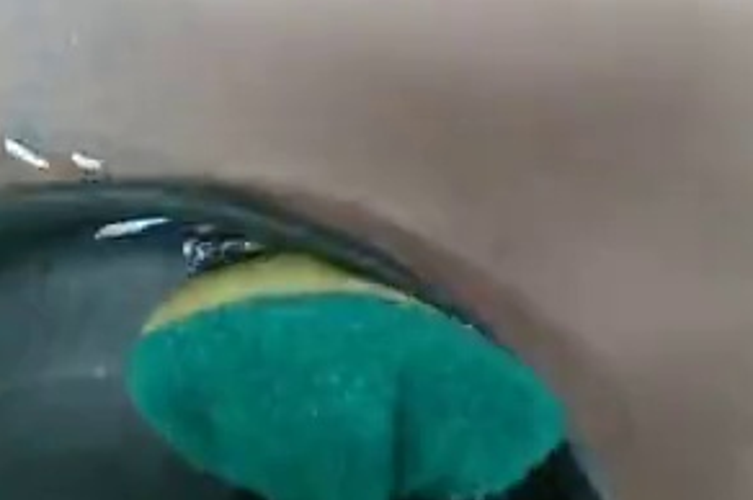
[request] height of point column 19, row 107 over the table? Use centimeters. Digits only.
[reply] 0.0
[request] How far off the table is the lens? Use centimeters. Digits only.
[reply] 16.5
